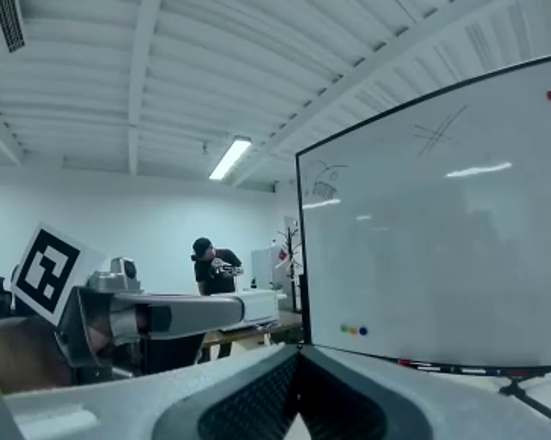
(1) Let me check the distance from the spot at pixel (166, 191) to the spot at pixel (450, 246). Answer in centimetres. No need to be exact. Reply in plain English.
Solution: About 395 cm apart.
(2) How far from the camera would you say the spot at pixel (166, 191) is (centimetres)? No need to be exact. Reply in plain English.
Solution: Around 370 cm.
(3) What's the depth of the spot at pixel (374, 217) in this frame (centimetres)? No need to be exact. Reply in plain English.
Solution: It's about 76 cm away.
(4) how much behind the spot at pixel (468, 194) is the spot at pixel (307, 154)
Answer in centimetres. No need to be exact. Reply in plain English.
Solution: 51 cm.
